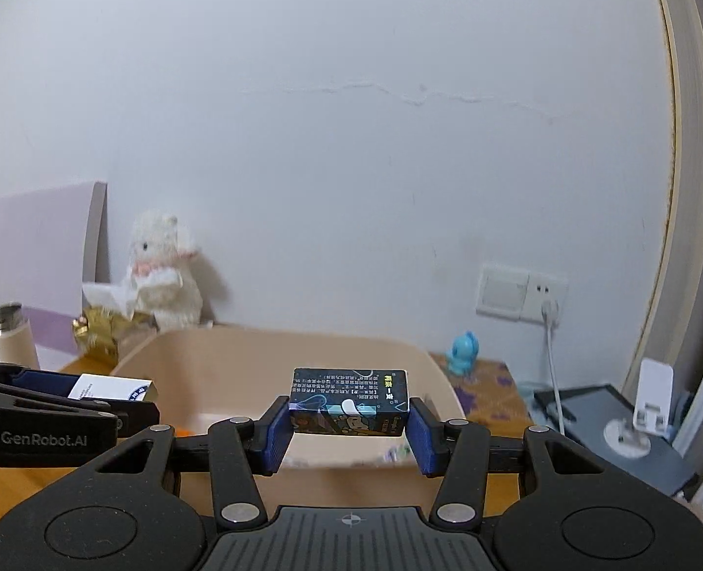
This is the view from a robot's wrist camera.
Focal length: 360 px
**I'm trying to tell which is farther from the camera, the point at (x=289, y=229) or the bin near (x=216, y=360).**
the point at (x=289, y=229)

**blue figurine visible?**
yes

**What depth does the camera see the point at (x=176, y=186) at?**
approx. 612 mm

